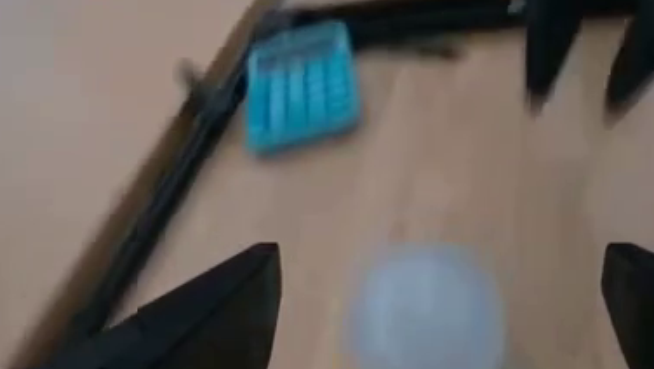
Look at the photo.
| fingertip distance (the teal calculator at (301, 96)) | 42 cm. |
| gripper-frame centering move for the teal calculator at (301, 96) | 9 cm left; 6 cm down. |
